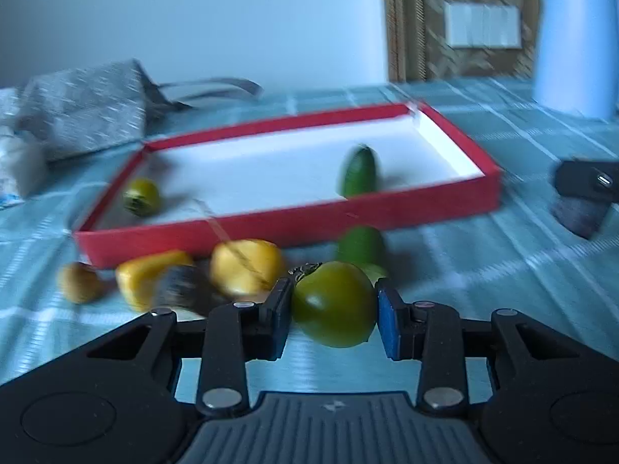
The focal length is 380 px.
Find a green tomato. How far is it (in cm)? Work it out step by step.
Location: (333, 301)
Edges: (334, 261), (334, 347)
Apparent size = 347 - 261 = 86 px
Real size: about 3.2 cm
Distance = focal length * real size / apparent size = 380 * 3.2 / 86 = 14.1 cm
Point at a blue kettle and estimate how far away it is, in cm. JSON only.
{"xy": [583, 70], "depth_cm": 43.6}
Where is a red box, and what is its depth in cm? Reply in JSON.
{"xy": [459, 196], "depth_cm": 25.2}
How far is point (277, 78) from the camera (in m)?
0.768
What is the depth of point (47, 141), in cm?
43.4
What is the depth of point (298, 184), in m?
0.330
